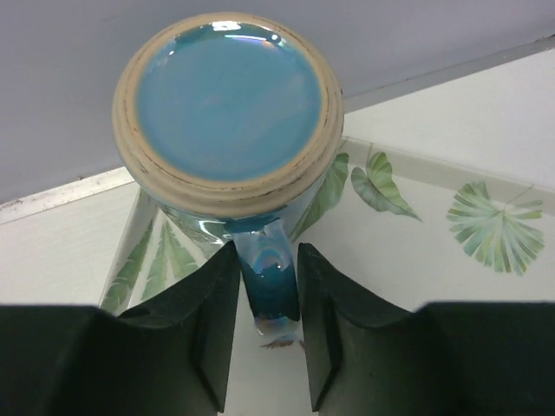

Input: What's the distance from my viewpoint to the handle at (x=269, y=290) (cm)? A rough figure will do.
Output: 12
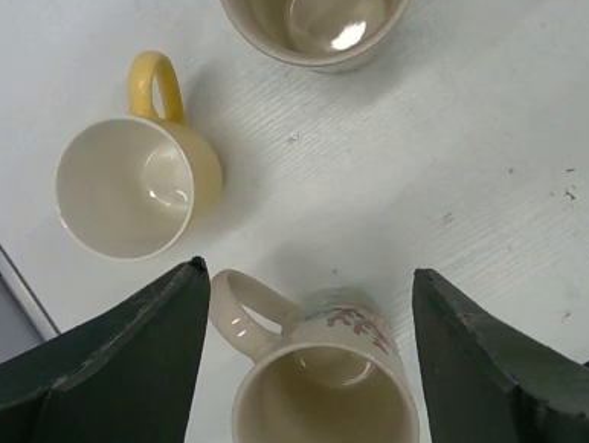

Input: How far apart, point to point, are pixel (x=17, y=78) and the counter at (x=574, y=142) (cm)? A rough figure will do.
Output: 39
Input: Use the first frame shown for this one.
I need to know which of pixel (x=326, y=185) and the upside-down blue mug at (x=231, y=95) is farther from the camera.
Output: pixel (x=326, y=185)
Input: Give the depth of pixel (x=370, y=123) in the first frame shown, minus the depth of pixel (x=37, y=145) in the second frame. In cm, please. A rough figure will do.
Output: -19
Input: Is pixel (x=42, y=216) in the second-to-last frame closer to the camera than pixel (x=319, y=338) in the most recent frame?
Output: yes
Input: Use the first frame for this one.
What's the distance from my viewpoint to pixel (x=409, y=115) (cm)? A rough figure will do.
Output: 26
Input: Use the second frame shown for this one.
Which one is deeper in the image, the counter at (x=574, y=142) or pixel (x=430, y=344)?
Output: counter at (x=574, y=142)
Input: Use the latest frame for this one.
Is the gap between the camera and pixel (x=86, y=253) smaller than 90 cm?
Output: yes
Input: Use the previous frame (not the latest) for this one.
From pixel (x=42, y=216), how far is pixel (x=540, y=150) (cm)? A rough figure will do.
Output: 35
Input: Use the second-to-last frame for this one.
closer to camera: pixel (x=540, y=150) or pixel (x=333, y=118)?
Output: pixel (x=333, y=118)
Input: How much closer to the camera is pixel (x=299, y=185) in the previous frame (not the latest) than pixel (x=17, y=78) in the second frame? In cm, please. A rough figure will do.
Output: 32
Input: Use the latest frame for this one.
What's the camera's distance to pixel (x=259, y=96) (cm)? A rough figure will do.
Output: 41
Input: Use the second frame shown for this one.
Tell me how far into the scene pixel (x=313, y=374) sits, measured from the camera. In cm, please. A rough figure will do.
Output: 41
